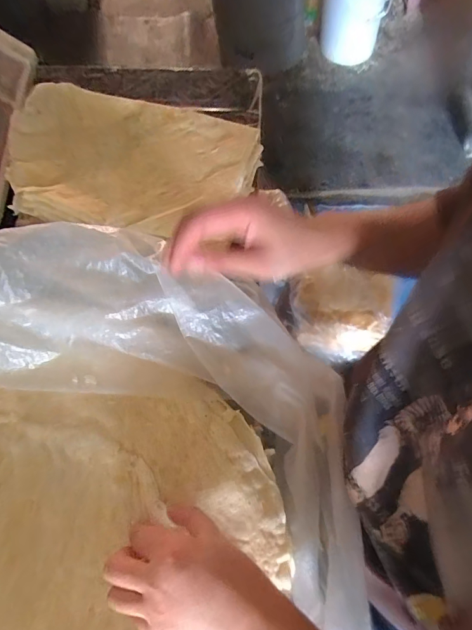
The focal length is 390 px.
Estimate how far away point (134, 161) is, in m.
0.466
